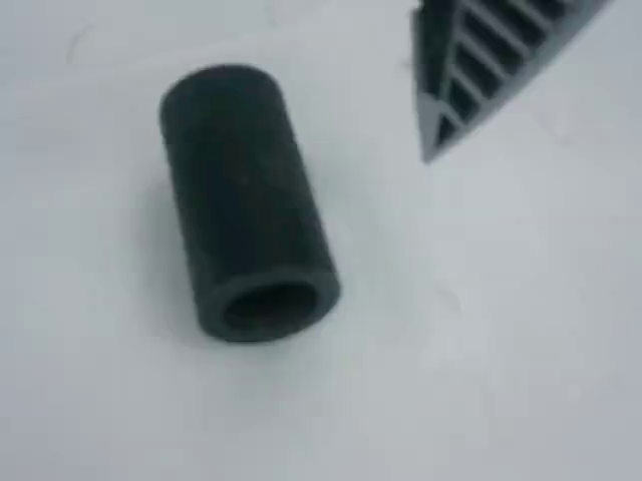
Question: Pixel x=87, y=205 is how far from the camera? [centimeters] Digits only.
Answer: 14.1

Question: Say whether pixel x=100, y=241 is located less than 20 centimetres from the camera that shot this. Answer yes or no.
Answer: yes

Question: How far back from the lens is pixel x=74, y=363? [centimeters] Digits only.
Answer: 14.4

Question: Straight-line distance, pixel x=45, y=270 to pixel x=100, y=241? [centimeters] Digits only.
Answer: 1.9

